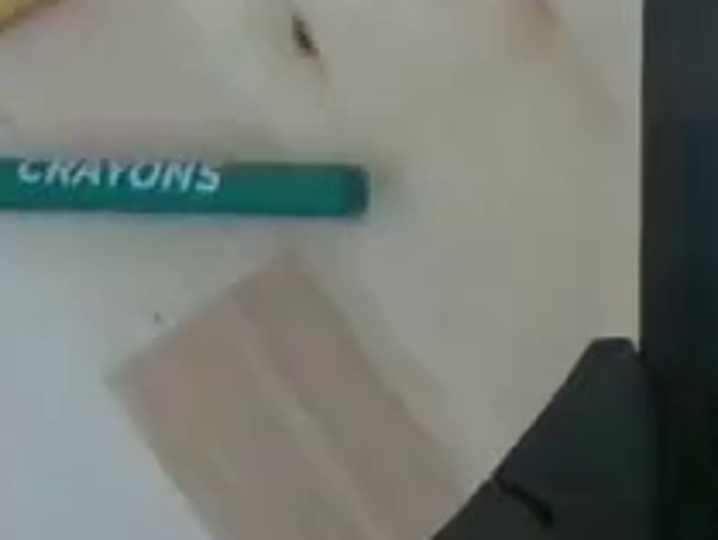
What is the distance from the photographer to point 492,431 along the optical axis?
0.556 feet

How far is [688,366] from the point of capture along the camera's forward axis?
0.091 meters

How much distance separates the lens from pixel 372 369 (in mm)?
173

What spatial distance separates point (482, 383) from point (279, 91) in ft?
0.175

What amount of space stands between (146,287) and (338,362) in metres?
0.032

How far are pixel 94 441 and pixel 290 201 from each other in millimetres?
51

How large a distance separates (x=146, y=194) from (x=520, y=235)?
0.056m

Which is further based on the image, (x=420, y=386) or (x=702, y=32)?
(x=420, y=386)

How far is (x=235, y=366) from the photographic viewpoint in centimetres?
17.8

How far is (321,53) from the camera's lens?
168 millimetres

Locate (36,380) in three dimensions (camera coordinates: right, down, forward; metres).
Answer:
(-0.049, 0.017, 0.187)

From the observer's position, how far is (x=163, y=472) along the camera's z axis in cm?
18.4

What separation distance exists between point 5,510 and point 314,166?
0.076 m

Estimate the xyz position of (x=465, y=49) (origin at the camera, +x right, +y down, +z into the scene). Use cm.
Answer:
(1.6, -3.2, 16.3)

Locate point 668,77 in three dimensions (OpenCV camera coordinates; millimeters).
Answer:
(26, -16, 89)

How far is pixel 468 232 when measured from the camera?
0.166 metres

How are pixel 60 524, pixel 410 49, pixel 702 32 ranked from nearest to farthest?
pixel 702 32 → pixel 410 49 → pixel 60 524

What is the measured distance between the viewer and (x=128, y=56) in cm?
17.6

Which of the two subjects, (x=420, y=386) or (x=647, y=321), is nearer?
(x=647, y=321)

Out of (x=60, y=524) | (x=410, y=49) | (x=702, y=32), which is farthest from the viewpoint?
(x=60, y=524)

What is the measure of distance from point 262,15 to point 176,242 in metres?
0.037

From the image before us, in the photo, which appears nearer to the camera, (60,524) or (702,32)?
(702,32)

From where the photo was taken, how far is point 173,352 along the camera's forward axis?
181 mm
